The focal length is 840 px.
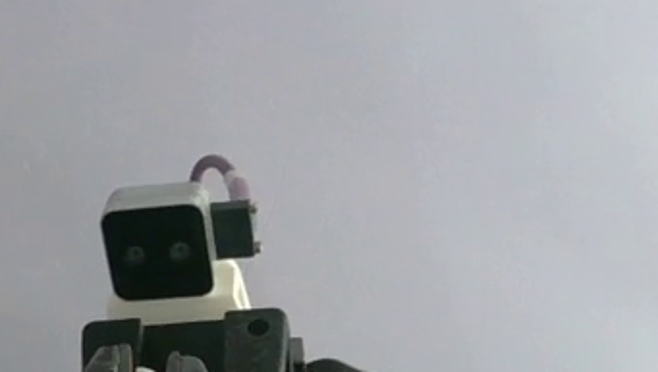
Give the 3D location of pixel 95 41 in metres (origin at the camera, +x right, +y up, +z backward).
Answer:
(-0.227, 0.142, -0.801)

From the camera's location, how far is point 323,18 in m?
0.829

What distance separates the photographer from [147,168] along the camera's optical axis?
81.7cm

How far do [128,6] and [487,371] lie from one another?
513 millimetres

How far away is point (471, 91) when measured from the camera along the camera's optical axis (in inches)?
33.60

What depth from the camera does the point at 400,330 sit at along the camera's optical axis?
871 mm

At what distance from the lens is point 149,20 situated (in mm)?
806

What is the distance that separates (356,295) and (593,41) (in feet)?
1.072

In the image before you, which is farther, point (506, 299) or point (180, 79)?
point (506, 299)

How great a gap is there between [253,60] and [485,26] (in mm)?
220

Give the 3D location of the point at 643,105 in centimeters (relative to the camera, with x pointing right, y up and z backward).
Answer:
(29.0, 7.4, -87.6)

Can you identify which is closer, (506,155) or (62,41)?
(62,41)

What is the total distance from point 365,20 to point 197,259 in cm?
54.8

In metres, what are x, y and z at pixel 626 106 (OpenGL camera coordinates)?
(0.275, 0.072, -0.874)

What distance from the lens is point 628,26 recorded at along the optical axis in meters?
0.866

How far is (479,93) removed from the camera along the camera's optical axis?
0.855 meters

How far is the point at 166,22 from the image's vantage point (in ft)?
2.653

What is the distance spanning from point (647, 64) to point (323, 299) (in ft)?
1.234

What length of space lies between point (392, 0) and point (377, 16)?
20 mm

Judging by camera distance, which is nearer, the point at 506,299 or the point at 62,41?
the point at 62,41

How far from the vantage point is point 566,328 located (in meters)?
0.891
